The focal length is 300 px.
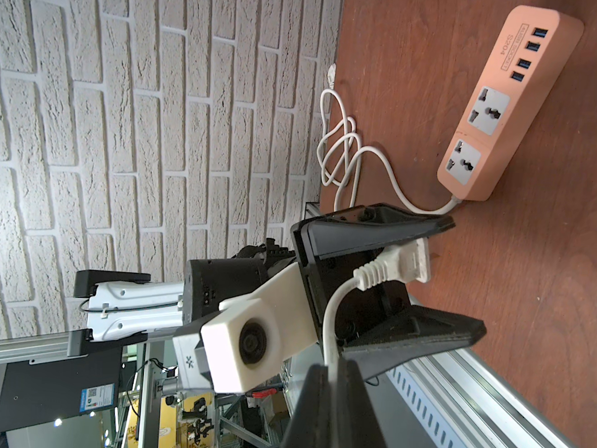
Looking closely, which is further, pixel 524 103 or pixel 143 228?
pixel 143 228

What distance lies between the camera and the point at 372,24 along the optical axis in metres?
0.48

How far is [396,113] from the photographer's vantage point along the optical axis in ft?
1.41

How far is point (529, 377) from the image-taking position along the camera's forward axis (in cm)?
26.1

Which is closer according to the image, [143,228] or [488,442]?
[488,442]

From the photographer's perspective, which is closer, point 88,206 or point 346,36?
point 346,36

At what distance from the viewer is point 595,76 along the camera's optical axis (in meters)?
0.20

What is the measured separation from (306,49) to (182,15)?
0.793 feet

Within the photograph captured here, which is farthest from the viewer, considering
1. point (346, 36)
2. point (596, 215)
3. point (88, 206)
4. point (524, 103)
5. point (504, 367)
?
point (88, 206)

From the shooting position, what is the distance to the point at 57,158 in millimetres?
600

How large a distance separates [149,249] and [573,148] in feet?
2.39

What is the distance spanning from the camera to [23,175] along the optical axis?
59.4cm

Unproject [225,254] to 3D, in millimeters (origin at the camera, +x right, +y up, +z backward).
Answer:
(-169, -66, -758)

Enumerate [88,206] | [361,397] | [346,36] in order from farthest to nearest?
[88,206]
[346,36]
[361,397]

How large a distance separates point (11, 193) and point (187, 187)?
27.8 cm

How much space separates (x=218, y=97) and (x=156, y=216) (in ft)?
0.87

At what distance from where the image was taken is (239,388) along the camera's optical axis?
0.521ft

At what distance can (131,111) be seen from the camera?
1.995ft

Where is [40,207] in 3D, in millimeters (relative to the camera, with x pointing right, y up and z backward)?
(-465, 31, -618)

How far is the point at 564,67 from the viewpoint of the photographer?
219 millimetres

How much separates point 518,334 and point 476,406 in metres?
0.10

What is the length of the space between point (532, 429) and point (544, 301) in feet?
0.36

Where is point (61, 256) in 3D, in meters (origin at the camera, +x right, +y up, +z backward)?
(-0.454, -0.056, -0.657)
